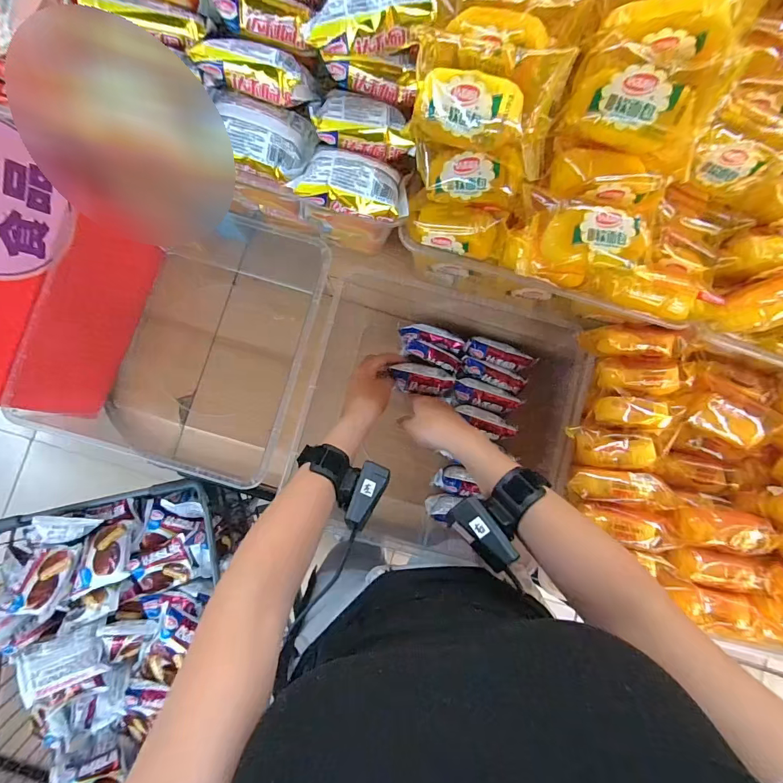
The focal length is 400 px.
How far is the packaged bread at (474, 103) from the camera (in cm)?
29.5
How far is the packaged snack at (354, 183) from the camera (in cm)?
34.2
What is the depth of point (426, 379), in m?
0.538
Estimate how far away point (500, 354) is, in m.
0.545
